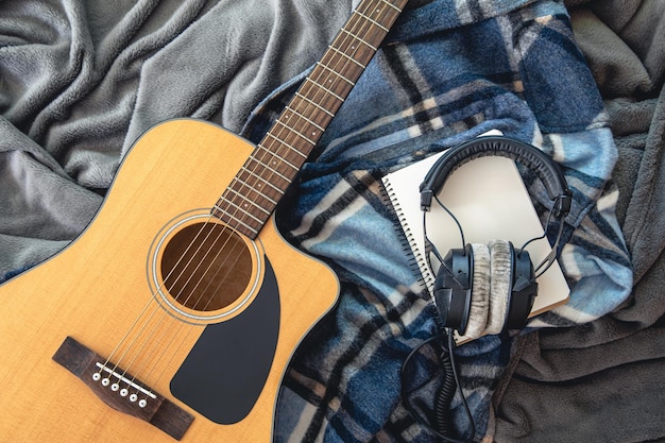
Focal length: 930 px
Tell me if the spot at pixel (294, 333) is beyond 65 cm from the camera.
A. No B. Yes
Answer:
B
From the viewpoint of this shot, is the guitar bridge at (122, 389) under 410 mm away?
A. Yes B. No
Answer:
B
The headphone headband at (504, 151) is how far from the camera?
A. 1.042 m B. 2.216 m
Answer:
A
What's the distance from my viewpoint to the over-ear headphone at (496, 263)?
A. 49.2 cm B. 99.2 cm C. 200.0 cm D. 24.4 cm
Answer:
B
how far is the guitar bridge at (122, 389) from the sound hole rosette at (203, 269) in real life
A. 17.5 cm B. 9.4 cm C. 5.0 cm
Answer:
A
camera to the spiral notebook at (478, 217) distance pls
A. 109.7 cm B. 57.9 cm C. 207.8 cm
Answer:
A
